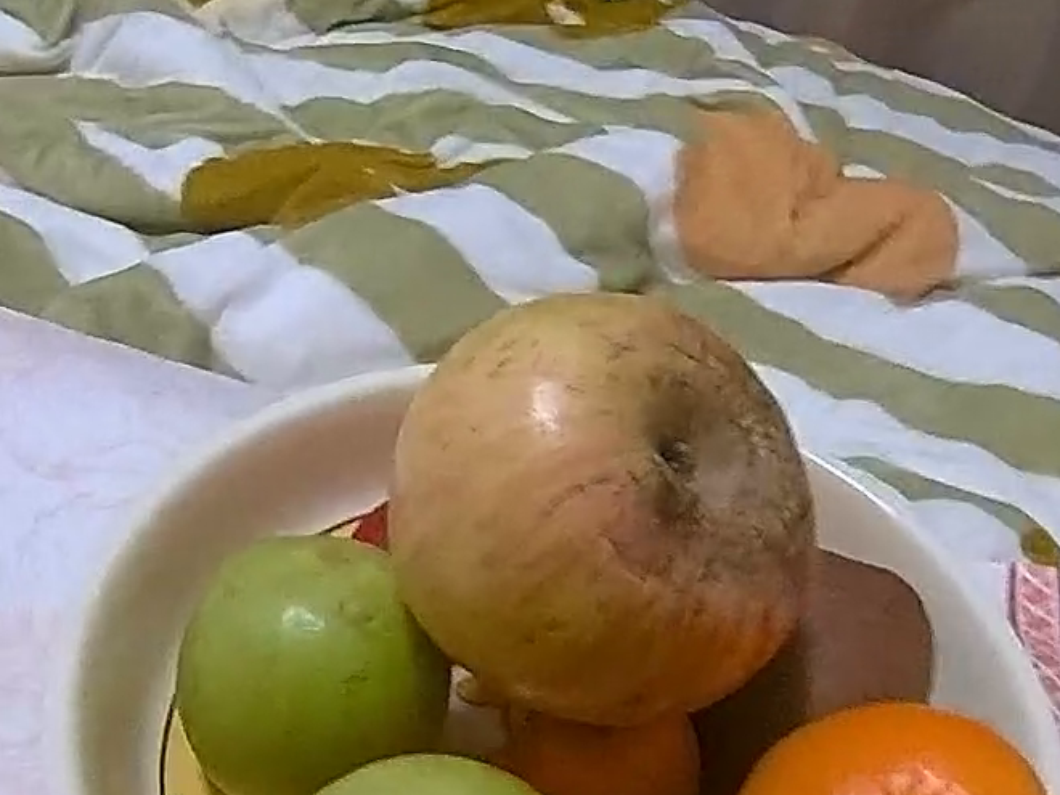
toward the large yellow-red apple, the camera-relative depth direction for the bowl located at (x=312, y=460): closer
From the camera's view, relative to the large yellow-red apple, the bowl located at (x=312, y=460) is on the left.
